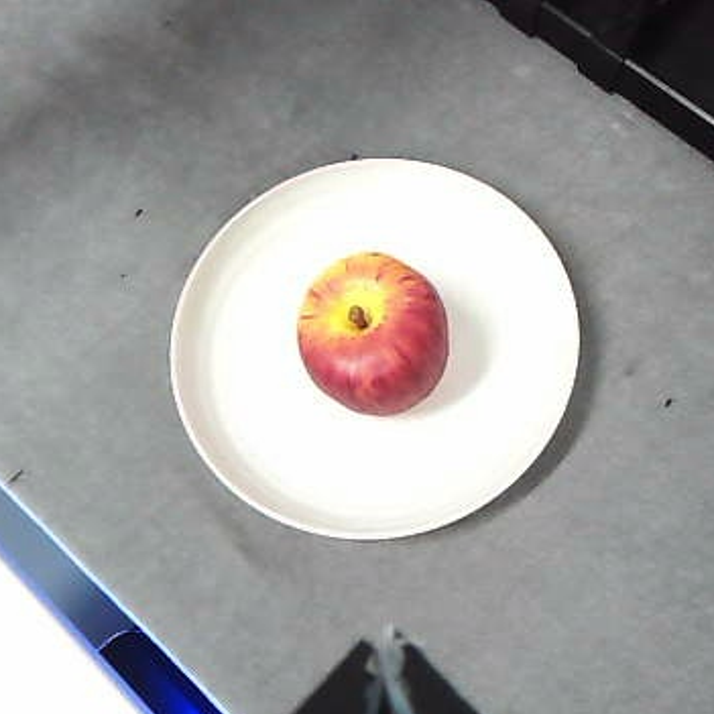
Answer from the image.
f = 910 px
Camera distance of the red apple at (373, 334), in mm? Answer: Maybe 406 mm.
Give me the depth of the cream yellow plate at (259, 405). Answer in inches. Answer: The camera is 18.2 in from the cream yellow plate at (259, 405).
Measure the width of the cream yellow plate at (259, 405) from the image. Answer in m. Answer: I'd put it at 0.202 m.
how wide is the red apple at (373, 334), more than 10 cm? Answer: No
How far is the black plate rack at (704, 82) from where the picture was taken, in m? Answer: Around 0.491 m.
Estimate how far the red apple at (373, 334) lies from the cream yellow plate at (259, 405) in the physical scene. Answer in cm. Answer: Roughly 8.5 cm.
